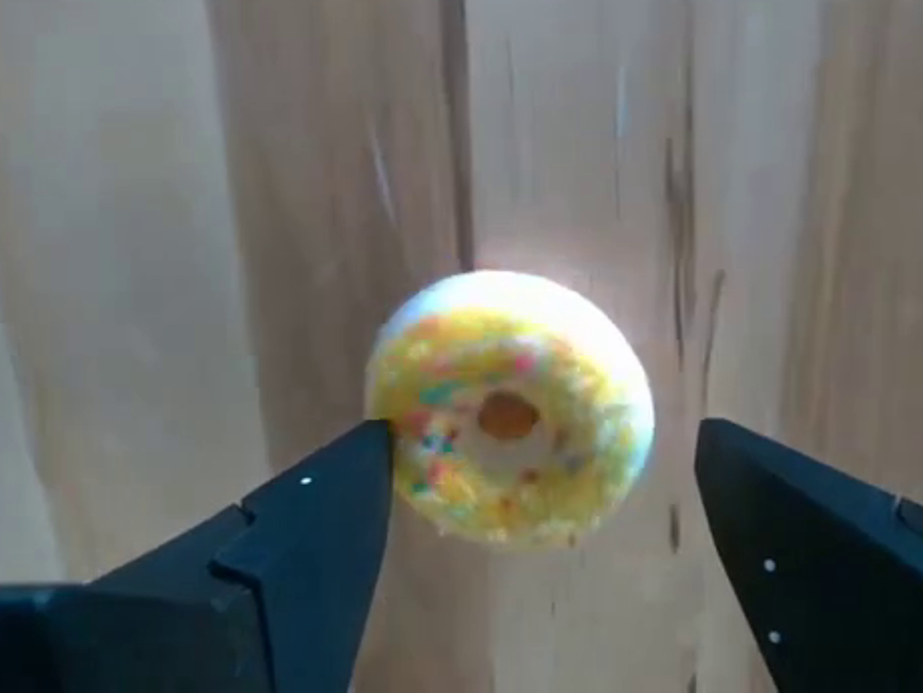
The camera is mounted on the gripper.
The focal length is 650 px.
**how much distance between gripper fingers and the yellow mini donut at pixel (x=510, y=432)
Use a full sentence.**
From the end effector fingertips to the yellow mini donut at pixel (x=510, y=432) it is 8 millimeters.

